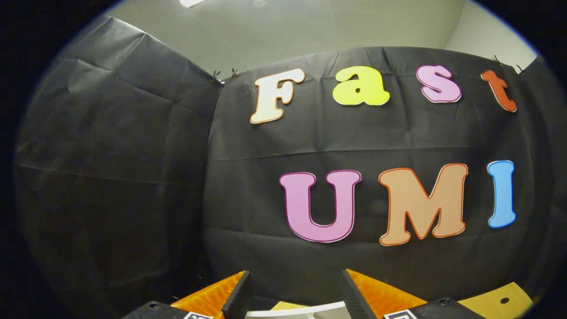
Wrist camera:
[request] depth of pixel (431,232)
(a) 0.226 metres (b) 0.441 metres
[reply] b
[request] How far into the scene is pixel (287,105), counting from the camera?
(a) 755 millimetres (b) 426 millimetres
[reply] a
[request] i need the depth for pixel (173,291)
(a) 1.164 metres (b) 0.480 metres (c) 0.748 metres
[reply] b
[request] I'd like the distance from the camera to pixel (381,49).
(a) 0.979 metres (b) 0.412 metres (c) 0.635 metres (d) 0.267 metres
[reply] c
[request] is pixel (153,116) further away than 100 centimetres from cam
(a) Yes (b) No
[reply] b
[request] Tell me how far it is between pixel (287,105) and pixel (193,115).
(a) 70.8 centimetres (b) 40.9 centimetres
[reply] b
